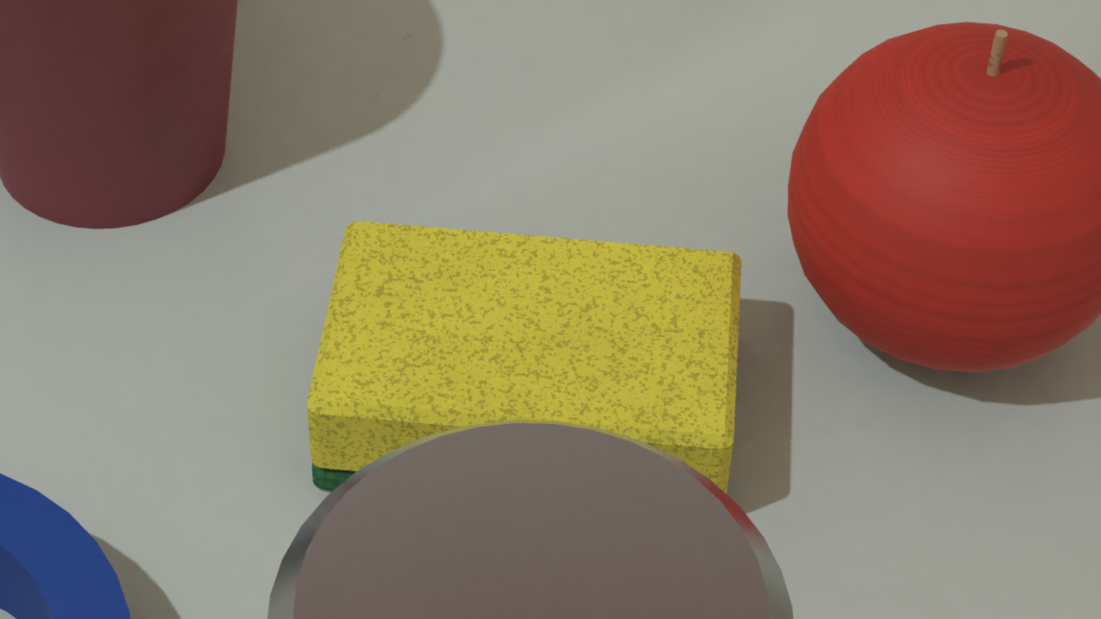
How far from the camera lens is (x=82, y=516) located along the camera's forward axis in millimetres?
457

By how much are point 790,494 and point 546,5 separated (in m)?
0.168

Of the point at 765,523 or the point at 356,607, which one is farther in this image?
the point at 765,523

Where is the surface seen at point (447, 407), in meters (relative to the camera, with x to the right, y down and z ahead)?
(-0.020, 0.019, 0.445)

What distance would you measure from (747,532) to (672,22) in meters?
0.273

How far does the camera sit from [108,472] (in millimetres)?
465

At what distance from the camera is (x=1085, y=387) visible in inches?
19.27

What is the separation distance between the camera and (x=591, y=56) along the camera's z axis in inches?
22.15

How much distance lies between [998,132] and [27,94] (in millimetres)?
204

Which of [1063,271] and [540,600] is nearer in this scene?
[540,600]

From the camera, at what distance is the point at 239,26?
567mm

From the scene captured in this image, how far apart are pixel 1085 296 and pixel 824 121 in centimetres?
6.4

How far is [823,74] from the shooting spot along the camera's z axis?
0.560m

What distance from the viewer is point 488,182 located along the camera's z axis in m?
0.529

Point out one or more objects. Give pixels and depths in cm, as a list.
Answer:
- sponge (523, 343): 45.7 cm

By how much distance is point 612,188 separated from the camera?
52.9 cm

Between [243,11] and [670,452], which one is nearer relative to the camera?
[670,452]

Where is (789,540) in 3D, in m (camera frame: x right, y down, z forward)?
(0.049, 0.047, 0.458)
